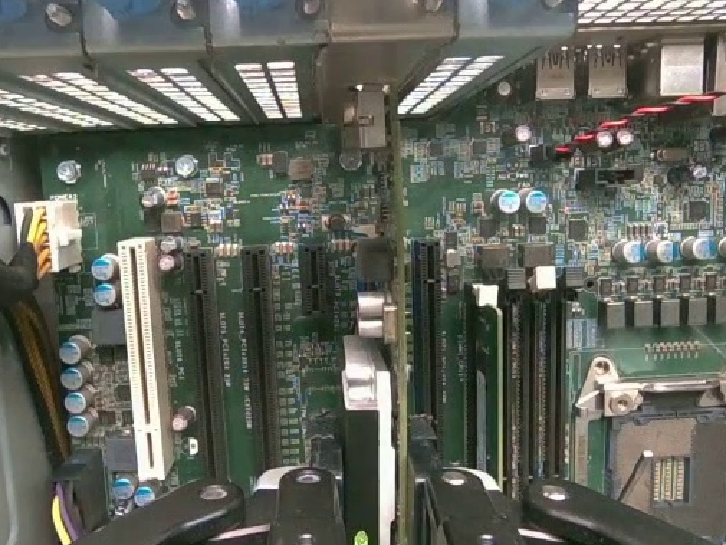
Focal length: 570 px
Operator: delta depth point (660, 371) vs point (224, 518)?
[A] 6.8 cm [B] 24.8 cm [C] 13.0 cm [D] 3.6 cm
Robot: C
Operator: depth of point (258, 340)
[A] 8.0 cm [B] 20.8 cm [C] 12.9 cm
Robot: B
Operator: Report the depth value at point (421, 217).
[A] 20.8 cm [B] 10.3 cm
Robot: A
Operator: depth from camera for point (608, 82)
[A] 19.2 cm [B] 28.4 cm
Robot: A
